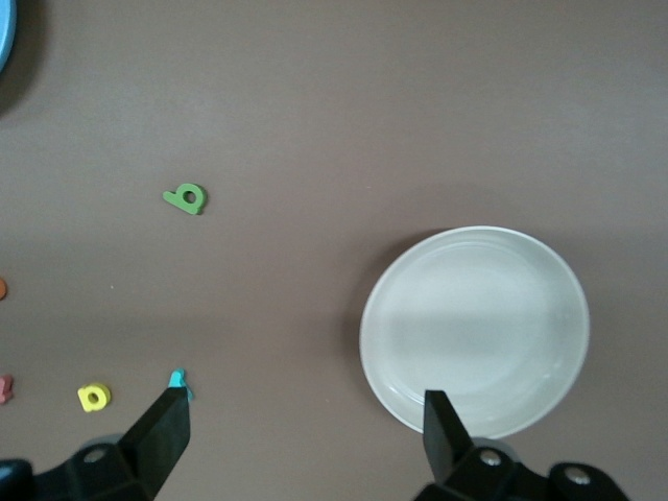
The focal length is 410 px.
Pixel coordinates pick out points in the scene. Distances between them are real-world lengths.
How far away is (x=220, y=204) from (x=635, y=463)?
0.473 meters

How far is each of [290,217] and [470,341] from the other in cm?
19.9

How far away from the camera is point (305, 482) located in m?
0.405

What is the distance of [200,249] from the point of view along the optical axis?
1.191ft

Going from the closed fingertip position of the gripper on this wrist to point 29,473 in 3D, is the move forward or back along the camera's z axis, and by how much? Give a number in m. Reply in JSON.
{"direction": "back", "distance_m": 0.052}

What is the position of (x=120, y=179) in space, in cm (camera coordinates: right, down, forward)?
(-19.0, -6.4, 35.2)

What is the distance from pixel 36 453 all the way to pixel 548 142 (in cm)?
56.9

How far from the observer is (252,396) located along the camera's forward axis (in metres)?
0.388

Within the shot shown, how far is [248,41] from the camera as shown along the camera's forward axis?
33.1 centimetres

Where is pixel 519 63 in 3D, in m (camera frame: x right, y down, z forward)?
(0.151, -0.157, 0.332)

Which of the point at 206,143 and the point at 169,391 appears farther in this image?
the point at 206,143

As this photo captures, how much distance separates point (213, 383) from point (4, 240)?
0.230m

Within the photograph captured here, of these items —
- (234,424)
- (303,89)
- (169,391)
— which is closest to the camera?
(169,391)

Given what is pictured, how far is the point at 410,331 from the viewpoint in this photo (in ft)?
1.202

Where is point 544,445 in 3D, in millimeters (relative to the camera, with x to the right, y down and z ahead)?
(205, 190, 394)

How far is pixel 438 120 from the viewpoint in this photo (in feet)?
1.117

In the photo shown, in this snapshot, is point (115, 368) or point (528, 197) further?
point (115, 368)

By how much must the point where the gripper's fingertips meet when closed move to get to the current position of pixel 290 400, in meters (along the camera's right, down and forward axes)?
(-0.034, 0.083, 0.225)

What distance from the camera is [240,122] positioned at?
34.3 centimetres

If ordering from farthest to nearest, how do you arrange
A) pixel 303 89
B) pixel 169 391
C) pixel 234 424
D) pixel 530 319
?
pixel 234 424, pixel 530 319, pixel 303 89, pixel 169 391

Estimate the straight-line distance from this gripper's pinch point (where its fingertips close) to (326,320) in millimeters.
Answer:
209

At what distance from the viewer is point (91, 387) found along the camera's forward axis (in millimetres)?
377

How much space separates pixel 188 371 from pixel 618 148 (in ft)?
1.428

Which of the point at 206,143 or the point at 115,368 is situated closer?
the point at 206,143

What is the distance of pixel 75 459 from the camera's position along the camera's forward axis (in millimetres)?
103

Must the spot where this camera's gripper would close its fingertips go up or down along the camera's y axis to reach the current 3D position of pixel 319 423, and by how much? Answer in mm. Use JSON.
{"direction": "down", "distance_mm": 107}

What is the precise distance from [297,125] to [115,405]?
320 mm
